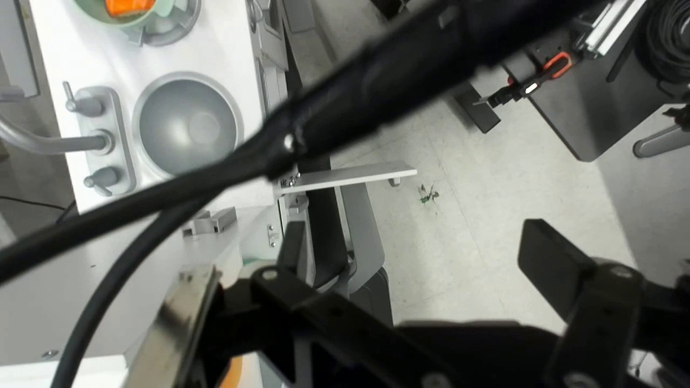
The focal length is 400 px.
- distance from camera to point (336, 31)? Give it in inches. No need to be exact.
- around 56 inches
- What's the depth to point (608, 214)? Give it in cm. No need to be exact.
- around 149 centimeters
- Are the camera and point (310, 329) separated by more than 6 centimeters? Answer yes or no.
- yes
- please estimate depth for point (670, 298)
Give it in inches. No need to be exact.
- around 4 inches
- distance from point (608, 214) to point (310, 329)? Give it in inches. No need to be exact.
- around 68 inches
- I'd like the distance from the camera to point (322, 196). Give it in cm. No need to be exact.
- around 100 centimeters
